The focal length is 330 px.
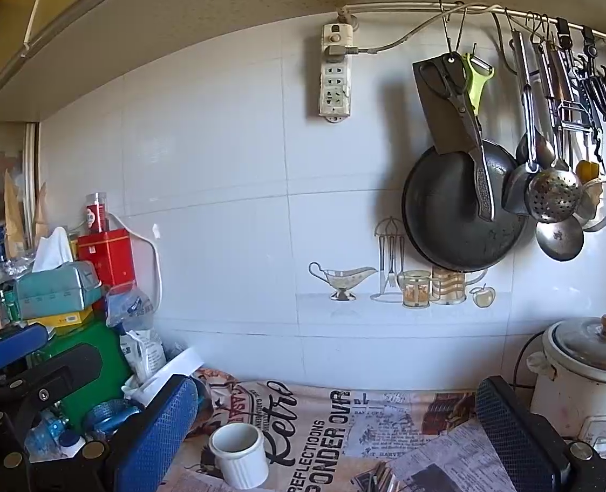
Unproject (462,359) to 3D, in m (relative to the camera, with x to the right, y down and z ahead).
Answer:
(0.331, 0.231, 0.610)

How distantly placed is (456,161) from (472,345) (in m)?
0.377

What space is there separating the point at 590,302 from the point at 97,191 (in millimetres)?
1239

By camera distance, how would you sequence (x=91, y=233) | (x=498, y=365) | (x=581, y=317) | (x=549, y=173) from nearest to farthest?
(x=549, y=173) < (x=581, y=317) < (x=498, y=365) < (x=91, y=233)

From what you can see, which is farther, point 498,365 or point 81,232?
point 81,232

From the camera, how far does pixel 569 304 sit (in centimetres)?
53.0

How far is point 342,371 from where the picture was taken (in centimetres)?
68.2

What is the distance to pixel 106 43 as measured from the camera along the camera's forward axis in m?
0.525

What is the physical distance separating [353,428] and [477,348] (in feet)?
1.015

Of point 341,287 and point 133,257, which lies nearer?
point 341,287

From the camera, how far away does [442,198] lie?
0.504 metres

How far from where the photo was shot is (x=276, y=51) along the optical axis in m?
0.612

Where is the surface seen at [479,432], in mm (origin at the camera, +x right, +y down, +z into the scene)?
(348, 366, 518)

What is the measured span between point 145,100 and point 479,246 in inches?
31.72

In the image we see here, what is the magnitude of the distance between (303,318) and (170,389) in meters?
0.601

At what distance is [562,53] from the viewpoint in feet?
1.266

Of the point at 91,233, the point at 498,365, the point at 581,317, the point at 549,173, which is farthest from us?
the point at 91,233

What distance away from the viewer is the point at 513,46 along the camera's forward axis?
420 mm

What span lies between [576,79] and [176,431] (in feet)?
2.301

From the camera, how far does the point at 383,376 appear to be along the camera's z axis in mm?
659

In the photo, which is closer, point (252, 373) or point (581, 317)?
point (581, 317)

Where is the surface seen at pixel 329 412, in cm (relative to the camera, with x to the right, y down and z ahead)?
(5.5, 36.4, 66.6)

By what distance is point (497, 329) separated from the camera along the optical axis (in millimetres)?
582
